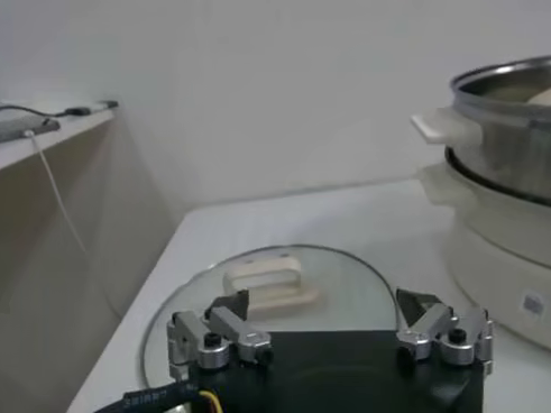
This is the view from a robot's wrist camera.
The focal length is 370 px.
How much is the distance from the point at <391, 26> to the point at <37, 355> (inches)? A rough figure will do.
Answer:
43 inches
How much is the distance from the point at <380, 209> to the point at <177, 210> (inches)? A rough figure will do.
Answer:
16 inches
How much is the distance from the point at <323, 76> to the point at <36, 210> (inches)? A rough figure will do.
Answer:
25 inches
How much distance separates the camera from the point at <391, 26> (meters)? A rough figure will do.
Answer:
0.60 meters
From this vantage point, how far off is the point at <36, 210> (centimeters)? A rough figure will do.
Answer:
78 centimeters
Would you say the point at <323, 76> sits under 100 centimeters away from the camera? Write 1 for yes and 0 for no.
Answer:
1
